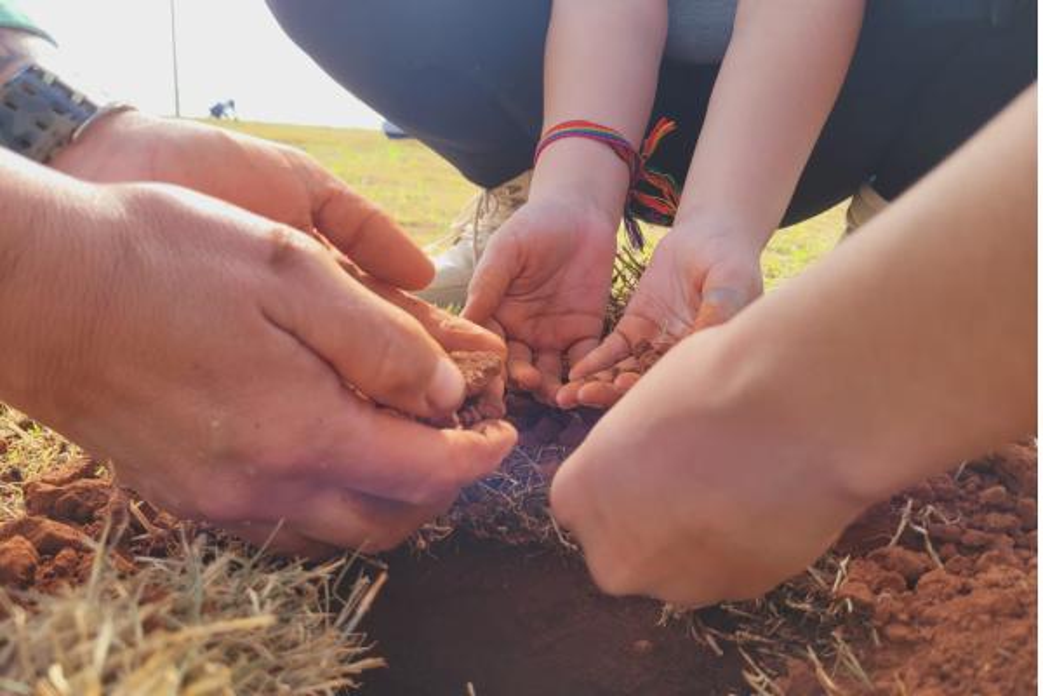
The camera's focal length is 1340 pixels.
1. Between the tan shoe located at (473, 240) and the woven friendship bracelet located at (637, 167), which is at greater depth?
the tan shoe
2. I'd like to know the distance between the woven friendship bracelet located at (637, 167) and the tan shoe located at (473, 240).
169 millimeters
